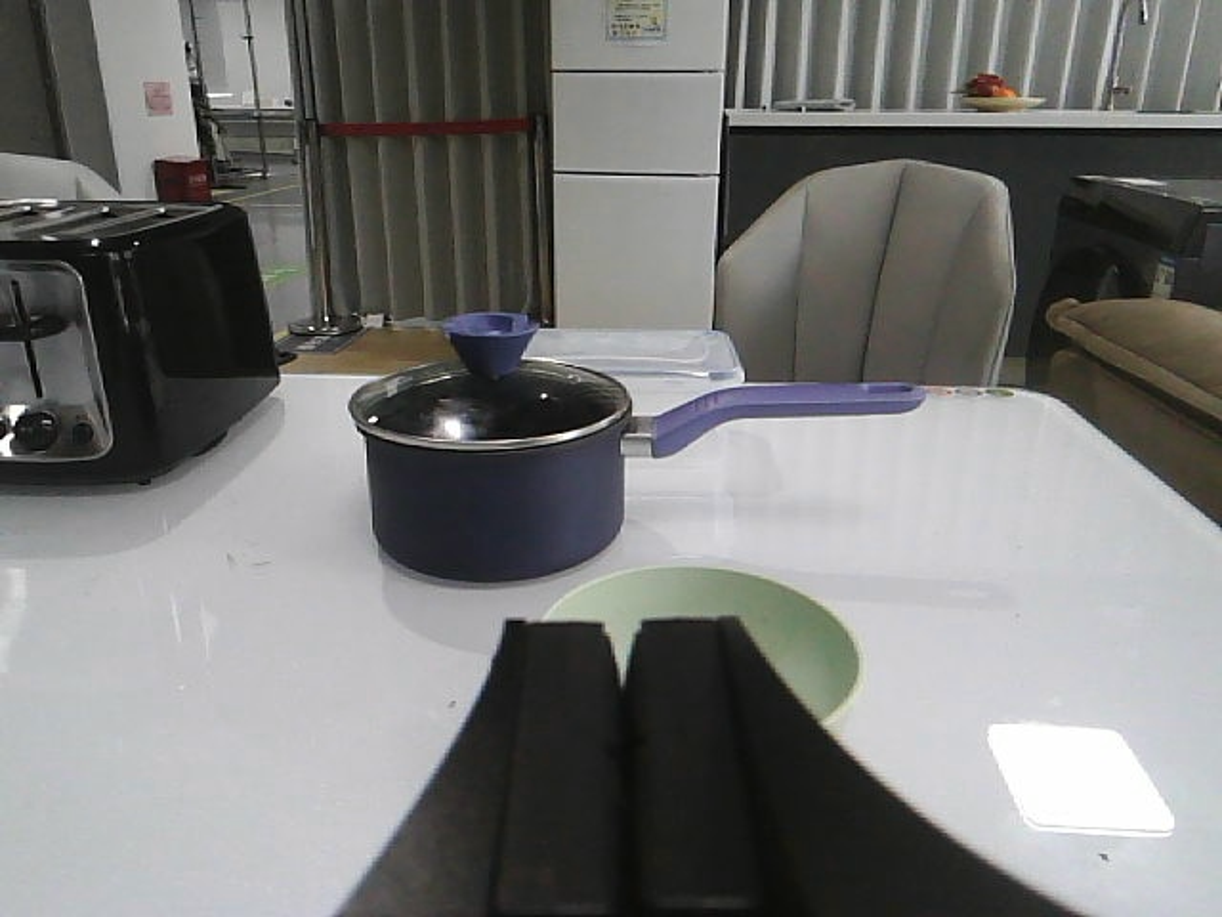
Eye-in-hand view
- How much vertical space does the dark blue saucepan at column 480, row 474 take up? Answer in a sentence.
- The dark blue saucepan at column 480, row 474 rises 10.0 centimeters from the table.
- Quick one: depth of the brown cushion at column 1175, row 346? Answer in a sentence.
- The depth of the brown cushion at column 1175, row 346 is 141.4 centimeters.
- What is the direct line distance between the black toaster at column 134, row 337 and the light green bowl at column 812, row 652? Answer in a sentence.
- The vector from the black toaster at column 134, row 337 to the light green bowl at column 812, row 652 has a length of 49.3 centimeters.
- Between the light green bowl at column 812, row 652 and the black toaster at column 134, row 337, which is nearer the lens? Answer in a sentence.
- Comparing how far the black toaster at column 134, row 337 and the light green bowl at column 812, row 652 are from the camera, the nearer is the light green bowl.
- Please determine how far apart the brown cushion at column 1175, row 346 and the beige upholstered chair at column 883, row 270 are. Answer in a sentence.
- distance from the brown cushion at column 1175, row 346 to the beige upholstered chair at column 883, row 270 is roughly 44.1 centimeters
